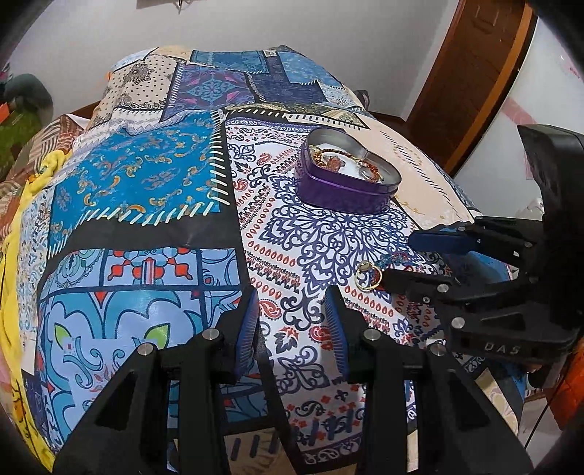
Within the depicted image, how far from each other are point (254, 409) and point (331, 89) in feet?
2.303

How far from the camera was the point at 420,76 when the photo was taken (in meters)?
1.442

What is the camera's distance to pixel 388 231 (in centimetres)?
17.8

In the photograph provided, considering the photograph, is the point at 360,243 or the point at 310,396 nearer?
the point at 310,396

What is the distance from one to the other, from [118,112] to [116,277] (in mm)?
411

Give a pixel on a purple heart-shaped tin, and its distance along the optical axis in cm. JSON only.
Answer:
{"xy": [339, 193], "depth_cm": 17.0}

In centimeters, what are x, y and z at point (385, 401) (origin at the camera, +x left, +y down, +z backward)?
(-2.6, 4.6, -4.5)

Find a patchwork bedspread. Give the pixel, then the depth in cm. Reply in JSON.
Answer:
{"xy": [153, 182], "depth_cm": 17.0}

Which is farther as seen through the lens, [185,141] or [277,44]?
[277,44]

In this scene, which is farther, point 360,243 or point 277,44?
point 277,44

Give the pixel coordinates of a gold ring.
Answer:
[367, 275]

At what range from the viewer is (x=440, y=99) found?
1351mm

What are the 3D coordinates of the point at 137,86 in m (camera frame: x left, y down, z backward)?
(0.355, -0.341, -0.333)

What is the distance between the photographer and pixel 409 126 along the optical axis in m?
1.781

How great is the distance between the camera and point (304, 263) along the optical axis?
14.9 centimetres

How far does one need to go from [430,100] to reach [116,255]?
2254mm

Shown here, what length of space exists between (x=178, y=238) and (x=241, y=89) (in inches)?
17.39

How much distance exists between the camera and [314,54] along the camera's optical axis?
1.167 metres

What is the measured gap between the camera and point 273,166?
200 millimetres

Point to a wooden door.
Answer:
[475,73]

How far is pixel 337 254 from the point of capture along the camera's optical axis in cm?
15.4
